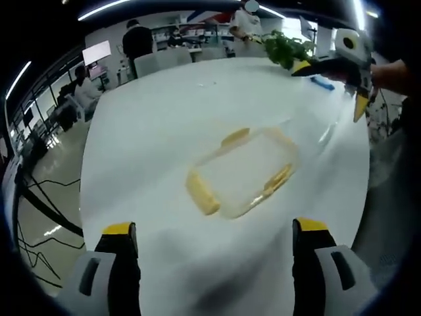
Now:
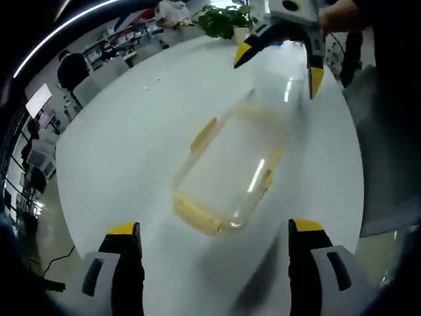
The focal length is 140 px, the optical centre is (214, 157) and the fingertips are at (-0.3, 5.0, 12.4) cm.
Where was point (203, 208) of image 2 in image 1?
[209, 187]
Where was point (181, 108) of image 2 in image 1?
[225, 112]
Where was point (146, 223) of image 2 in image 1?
[156, 189]
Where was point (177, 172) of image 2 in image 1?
[201, 156]
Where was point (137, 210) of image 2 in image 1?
[153, 176]
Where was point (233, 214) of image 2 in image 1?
[232, 204]
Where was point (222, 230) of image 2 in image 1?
[218, 212]
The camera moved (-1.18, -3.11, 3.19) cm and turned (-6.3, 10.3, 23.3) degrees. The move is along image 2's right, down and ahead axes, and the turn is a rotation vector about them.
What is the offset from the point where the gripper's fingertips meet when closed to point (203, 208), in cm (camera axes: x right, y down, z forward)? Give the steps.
Same point in image 1: (209, 187)
Lens distortion: too large to triangulate
Estimated depth ≈ 15.8 cm
Right of the camera ≈ -1.3 cm
Down from the camera ≈ 6.1 cm
From the fingertips = (right, down, depth) - fingertips = (-1.3, 6.1, 15.8) - (-0.3, 5.0, 12.4) = (-1.0, 1.1, 3.4) cm
Between the fingers? no
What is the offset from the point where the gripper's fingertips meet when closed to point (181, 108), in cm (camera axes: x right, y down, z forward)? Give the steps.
Same point in image 1: (225, 112)
Lens distortion: too large to triangulate
Estimated depth ≈ 27.4 cm
Right of the camera ≈ -6.8 cm
Down from the camera ≈ -10.3 cm
From the fingertips = (right, down, depth) - fingertips = (-6.8, -10.3, 27.4) - (-0.3, 5.0, 12.4) = (-6.5, -15.3, 15.0) cm
Between the fingers? no
